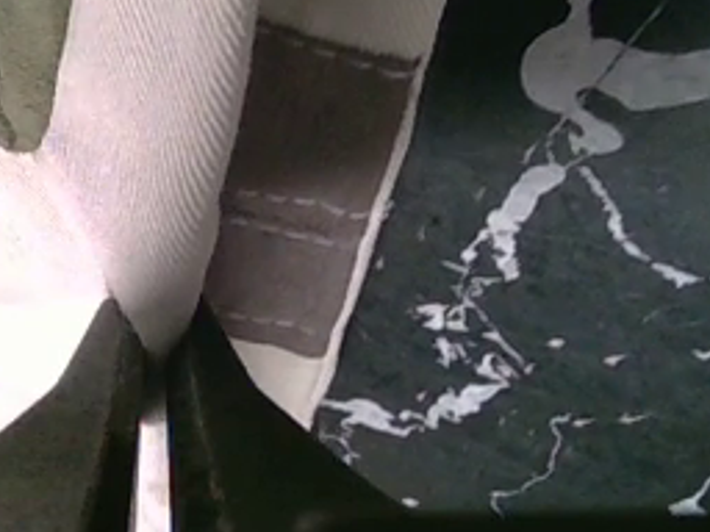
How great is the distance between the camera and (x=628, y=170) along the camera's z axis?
0.138 m

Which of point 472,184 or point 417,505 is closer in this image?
point 472,184

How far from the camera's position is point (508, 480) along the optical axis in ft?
0.681

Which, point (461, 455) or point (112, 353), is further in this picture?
point (461, 455)

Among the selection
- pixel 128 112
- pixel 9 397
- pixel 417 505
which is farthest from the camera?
pixel 417 505

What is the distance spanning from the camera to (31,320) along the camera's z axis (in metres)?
0.162

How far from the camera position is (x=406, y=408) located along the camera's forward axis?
0.668ft

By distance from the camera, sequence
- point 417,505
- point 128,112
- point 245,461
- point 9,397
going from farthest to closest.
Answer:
1. point 417,505
2. point 9,397
3. point 128,112
4. point 245,461

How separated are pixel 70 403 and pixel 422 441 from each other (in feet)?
0.388

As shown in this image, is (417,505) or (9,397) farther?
(417,505)

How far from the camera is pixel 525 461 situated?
200 millimetres

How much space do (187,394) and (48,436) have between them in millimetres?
17

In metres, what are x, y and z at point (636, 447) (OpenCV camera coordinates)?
(0.043, 0.028, 0.183)

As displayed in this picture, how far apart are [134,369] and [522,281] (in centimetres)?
6.8

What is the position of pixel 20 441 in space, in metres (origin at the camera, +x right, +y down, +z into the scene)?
(-0.028, 0.015, 0.090)

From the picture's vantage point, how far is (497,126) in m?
0.140

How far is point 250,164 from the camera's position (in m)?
0.156

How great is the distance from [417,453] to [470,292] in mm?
55

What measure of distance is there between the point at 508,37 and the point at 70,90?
0.168 feet

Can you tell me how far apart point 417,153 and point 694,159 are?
3.5cm

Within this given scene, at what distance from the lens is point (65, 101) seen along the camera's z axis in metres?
0.116

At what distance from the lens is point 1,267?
148 millimetres

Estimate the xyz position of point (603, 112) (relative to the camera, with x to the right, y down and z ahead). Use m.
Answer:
(0.029, -0.018, 0.132)
